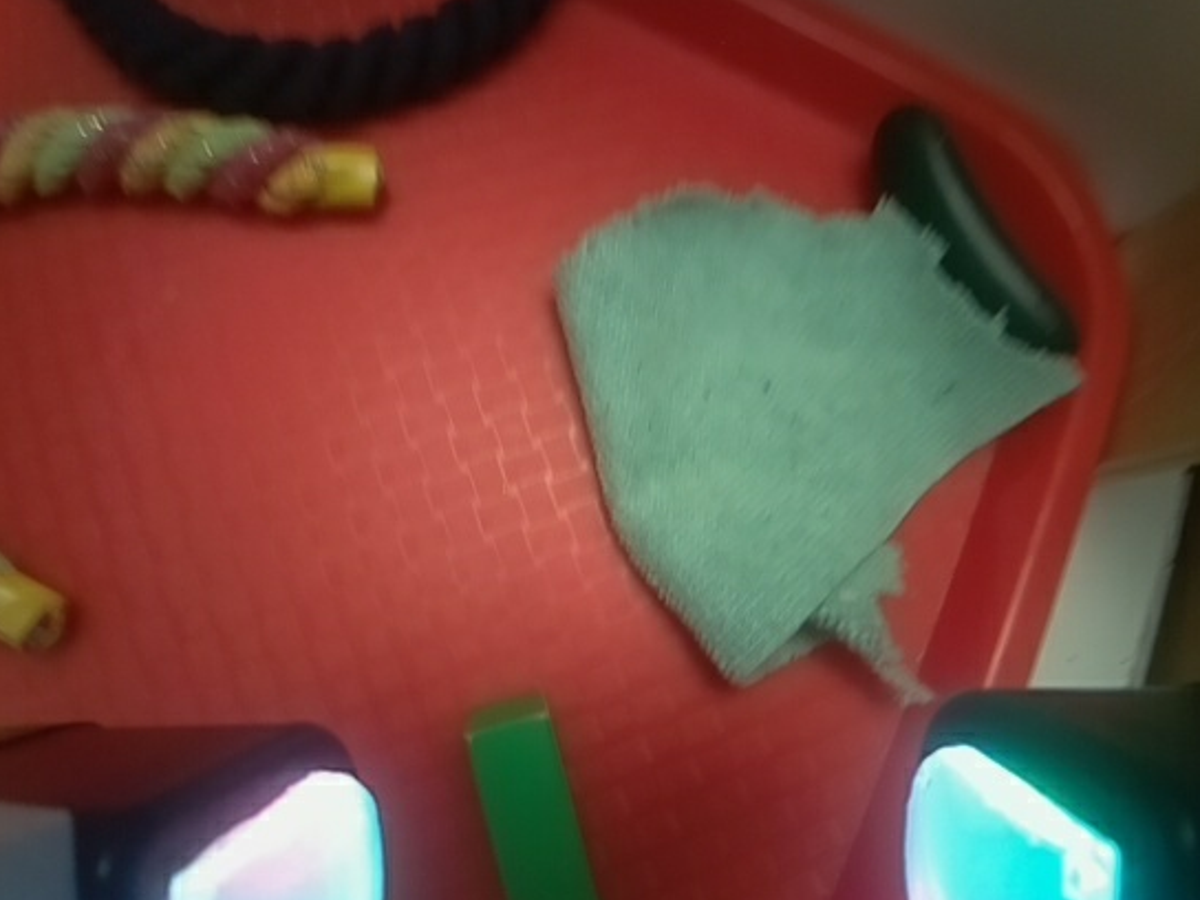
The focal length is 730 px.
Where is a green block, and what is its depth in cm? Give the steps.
Position in the image: (543, 861)
Edges: (498, 875), (586, 852)
Size in the image = sqrt((586 - 498)^2 + (875 - 852)^2) = 91 px
Physical size: about 1.5 cm
Distance = focal length * physical size / size in the image = 730 * 1.5 / 91 = 12.0 cm
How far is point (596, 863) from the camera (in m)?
0.148
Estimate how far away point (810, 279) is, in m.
0.165
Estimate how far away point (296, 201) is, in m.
0.152
